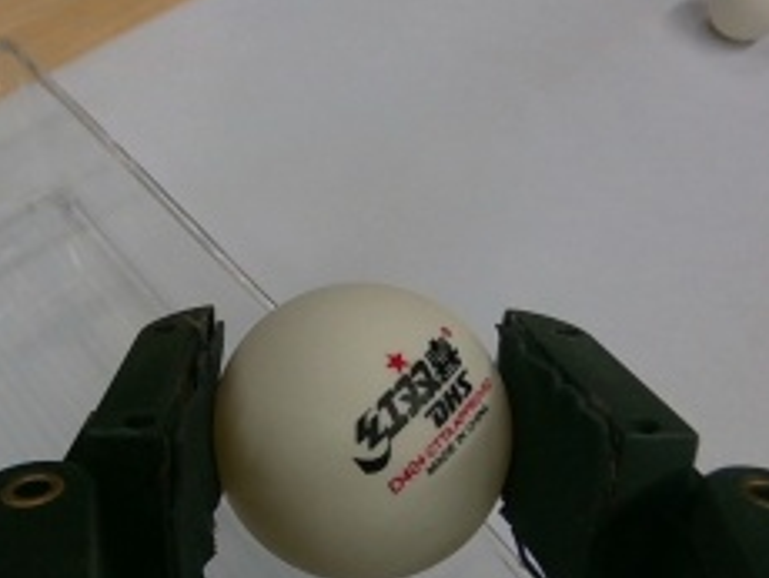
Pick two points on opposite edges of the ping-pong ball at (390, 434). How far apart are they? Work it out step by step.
Actual size ~ 3.7 cm
Edge pixels: (215, 434), (509, 434)
Size in pixels = 509 - 215 = 294 px
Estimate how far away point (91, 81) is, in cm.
33.9
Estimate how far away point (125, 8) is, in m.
0.394
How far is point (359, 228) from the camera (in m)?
0.305
